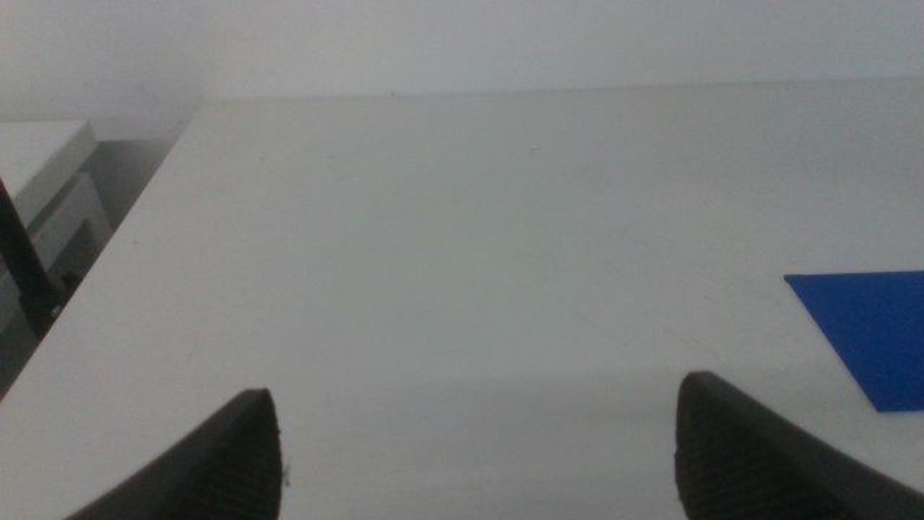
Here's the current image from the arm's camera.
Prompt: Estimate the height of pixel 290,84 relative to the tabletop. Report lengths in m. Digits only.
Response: 0.016

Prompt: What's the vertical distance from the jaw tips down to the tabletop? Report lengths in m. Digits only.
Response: 0.130

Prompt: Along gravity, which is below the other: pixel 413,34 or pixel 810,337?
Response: pixel 810,337

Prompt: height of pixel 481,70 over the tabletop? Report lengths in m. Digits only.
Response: 0.024

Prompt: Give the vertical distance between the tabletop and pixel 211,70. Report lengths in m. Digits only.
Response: 0.032

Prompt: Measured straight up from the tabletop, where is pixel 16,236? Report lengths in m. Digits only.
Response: 0.020

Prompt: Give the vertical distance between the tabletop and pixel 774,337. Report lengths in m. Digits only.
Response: 0.000

